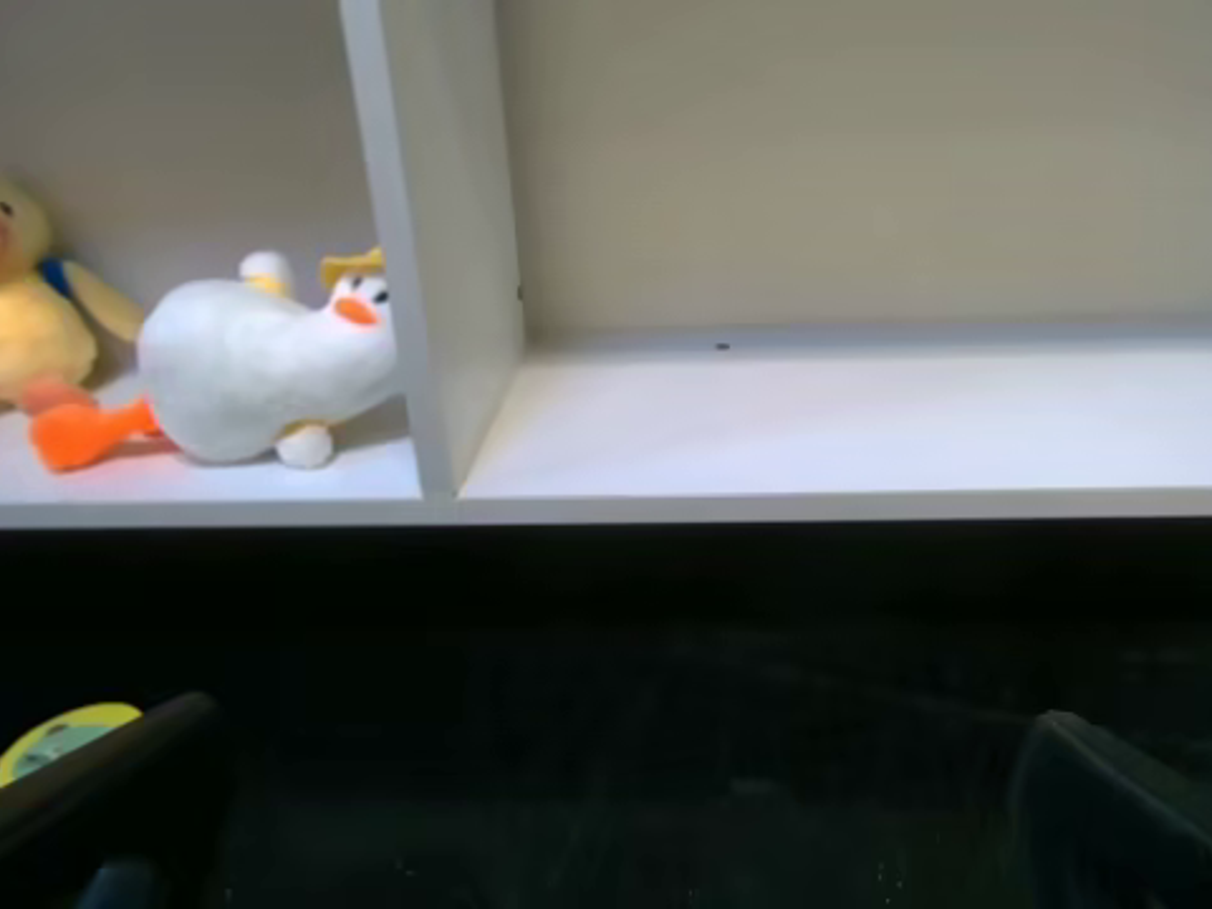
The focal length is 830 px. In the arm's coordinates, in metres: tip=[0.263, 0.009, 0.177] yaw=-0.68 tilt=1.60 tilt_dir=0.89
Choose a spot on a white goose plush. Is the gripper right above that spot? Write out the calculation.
White goose plush: at (263, 367)
Going straight down, the gripper lands: below the image
Gap right in the image ≈ -0.147 m
Gap up in the image ≈ 0.225 m
Image right, in the arm's axes = (cos(yaw), sin(yaw)) = (cos(-0.68), sin(-0.68)) = (0.778, -0.629)
Image up, in the arm's axes = (-sin(yaw), cos(yaw)) = (0.629, 0.778)
Move = gap right × image right + gap up × image up = -0.147 × (0.778, -0.629) + 0.225 × (0.629, 0.778) = (0.027, 0.268) m
New position = tip + move = (0.263, 0.009) + (0.027, 0.268) = (0.290, 0.277) m
Length of the move = √(0.027² + 0.268²) = 0.269 m
Lined up (within 0.02 m)? 0.269 ≥ 0.02, so no
